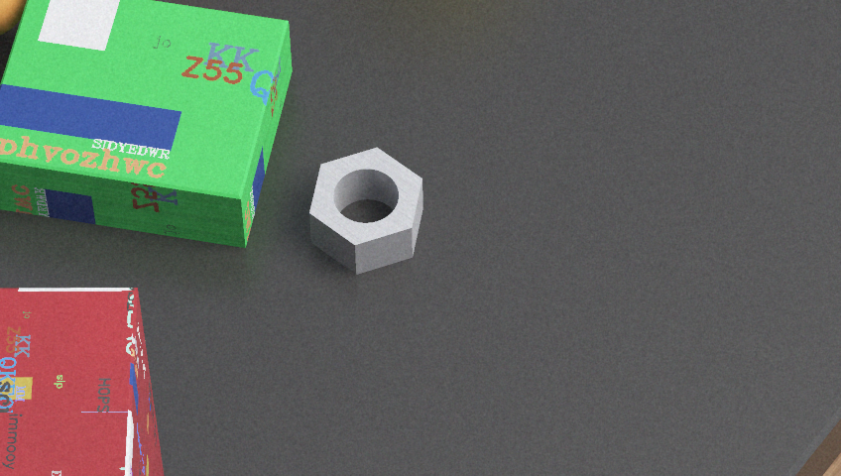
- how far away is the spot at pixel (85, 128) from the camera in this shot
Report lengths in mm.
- ~1139 millimeters.
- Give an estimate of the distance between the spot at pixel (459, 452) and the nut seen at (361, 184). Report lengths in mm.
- ~97 millimeters.
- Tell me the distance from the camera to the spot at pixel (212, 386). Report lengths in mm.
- ~1121 millimeters.
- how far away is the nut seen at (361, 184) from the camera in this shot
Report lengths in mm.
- ~1151 millimeters.
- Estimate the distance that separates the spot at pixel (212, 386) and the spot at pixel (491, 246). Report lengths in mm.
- ~99 millimeters.
